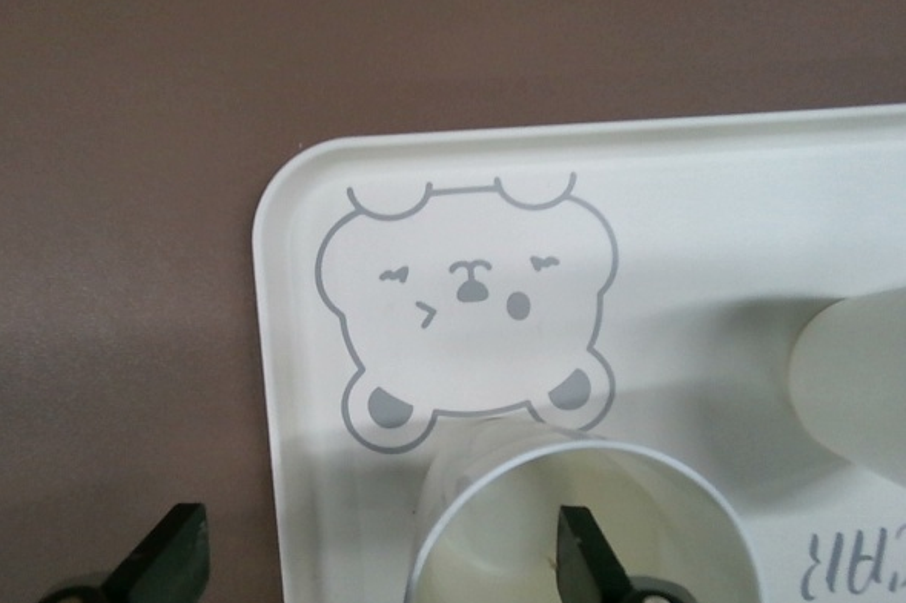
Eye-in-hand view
### Which way, left or right, should the cup be dragged across the image to reach the tray at (634, 269)?
left

### Is 3 inches of forward travel too little to carry the fingertips to the point where they line up with the tray at (634, 269)? (Y/N)
N

